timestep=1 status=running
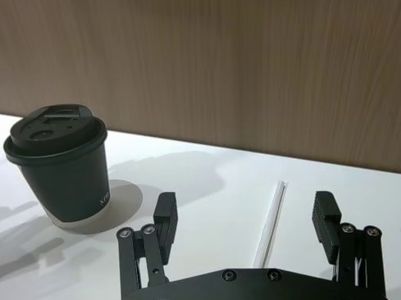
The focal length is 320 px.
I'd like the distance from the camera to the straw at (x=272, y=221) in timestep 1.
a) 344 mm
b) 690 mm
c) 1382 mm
a) 344 mm
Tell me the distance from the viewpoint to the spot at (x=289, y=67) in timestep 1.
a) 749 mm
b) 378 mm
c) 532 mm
b) 378 mm
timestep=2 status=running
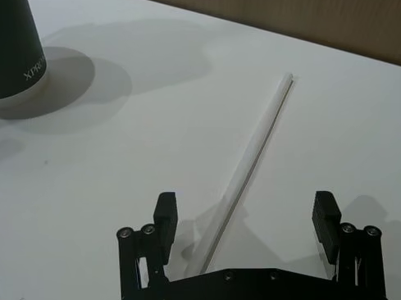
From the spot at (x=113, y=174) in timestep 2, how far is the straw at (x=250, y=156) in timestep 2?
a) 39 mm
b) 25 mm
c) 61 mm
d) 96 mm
d) 96 mm
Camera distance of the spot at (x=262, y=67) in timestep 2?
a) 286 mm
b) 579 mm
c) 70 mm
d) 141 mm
a) 286 mm
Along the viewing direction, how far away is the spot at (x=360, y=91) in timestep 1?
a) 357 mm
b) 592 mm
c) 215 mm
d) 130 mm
a) 357 mm
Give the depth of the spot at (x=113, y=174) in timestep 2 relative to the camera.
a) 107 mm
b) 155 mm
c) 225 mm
c) 225 mm
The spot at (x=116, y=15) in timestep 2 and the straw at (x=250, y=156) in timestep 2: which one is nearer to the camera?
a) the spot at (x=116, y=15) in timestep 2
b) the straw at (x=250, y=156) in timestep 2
b) the straw at (x=250, y=156) in timestep 2
